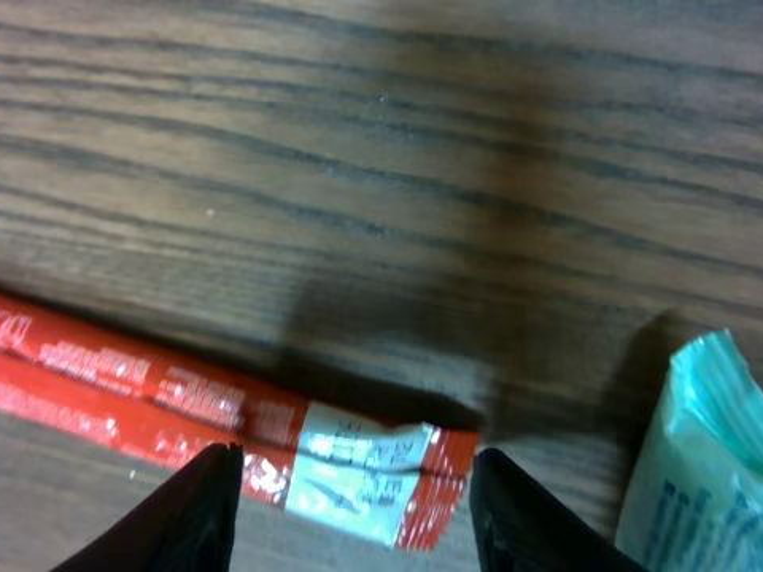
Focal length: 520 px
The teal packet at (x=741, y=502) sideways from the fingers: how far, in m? 0.053 meters right, approximately.
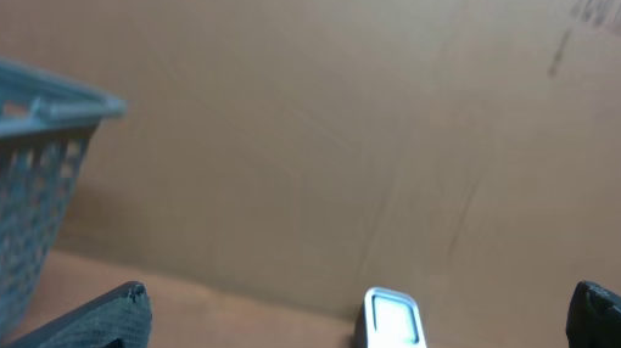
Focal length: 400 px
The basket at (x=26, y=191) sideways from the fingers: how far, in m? 0.265 meters left, approximately.
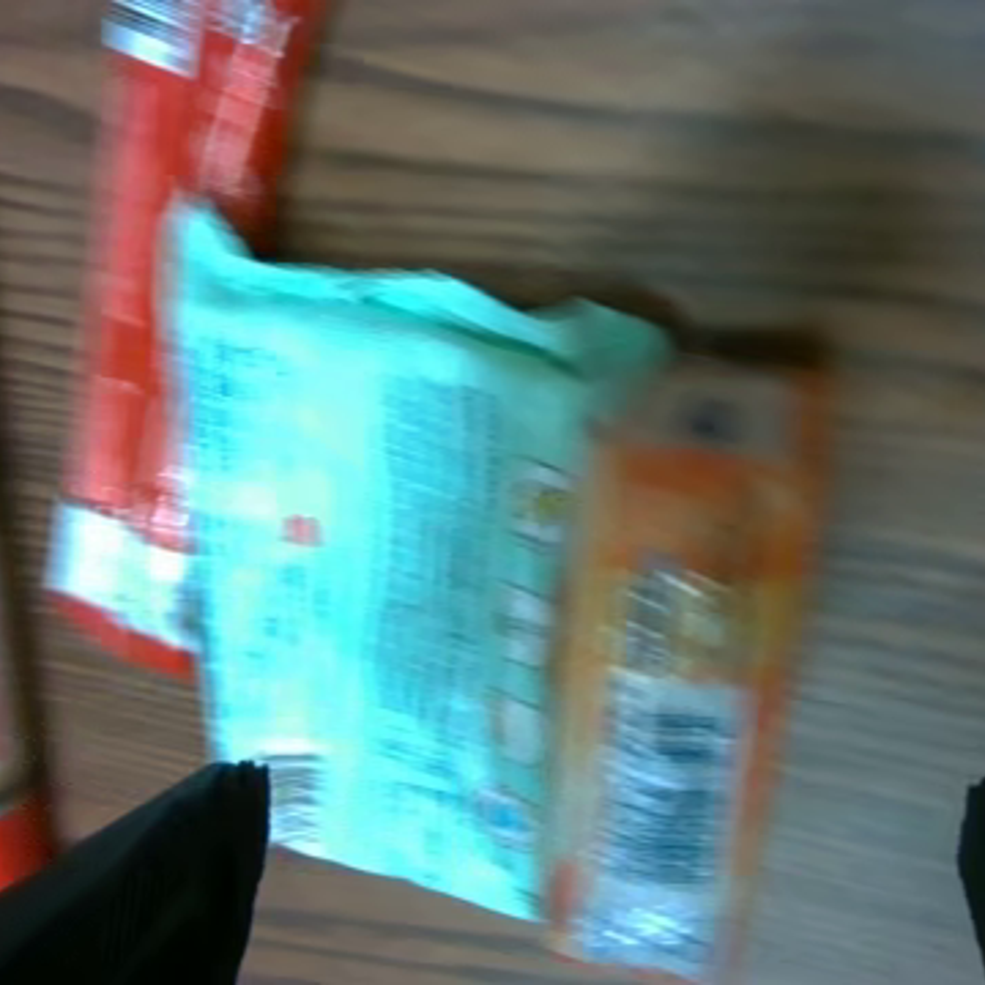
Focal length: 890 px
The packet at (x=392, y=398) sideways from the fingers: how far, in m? 0.032 meters left, approximately.
